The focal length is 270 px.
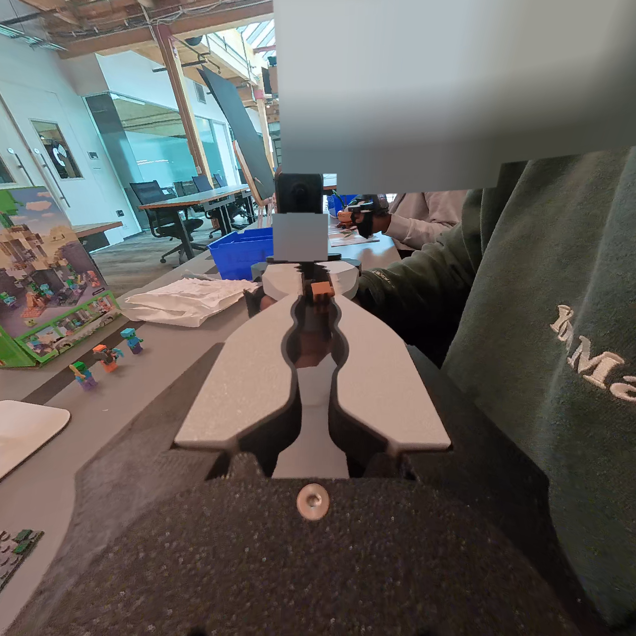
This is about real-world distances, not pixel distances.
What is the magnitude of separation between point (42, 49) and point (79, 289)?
644.3cm

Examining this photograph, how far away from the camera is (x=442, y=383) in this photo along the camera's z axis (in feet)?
0.262

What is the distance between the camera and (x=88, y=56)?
4.235m

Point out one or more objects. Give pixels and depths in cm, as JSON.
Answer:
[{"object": "lego box", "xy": [44, 275], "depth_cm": 47.1}, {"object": "blue bin", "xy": [240, 251], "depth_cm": 68.4}, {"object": "white bag", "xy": [185, 299], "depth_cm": 53.6}]

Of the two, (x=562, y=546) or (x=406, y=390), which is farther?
(x=562, y=546)

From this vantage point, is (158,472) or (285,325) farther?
(285,325)

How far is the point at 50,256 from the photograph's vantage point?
0.482 meters

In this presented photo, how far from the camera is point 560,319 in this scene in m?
0.174

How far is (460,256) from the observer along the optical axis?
0.355 m

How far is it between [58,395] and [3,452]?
9.4 cm

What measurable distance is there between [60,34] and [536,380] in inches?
263.94

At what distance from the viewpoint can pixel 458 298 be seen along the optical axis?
36.6 cm

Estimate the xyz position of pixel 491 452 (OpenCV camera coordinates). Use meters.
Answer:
(0.040, 0.031, 0.062)

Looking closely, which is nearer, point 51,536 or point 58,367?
point 51,536

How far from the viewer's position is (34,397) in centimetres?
38.7

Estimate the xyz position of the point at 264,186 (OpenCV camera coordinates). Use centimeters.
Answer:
(-22.1, -54.7, 110.9)

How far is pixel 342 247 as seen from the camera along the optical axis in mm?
924

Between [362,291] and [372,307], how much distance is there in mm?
24
